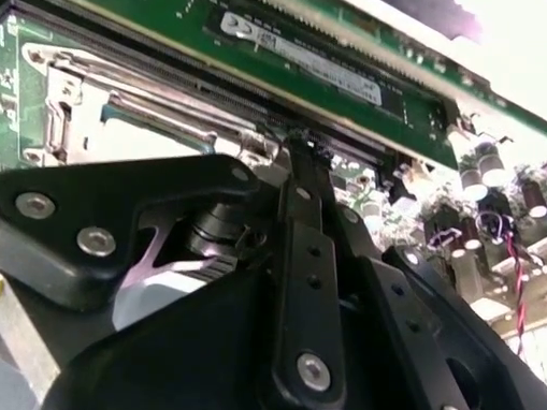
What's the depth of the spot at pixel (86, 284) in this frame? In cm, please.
about 6.8 cm
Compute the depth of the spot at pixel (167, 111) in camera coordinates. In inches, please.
about 5.9 in
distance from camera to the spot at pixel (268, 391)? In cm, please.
about 6.1 cm
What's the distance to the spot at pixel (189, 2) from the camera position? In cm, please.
about 10.4 cm
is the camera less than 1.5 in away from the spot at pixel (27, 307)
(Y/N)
N
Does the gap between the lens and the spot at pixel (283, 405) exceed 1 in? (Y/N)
Y
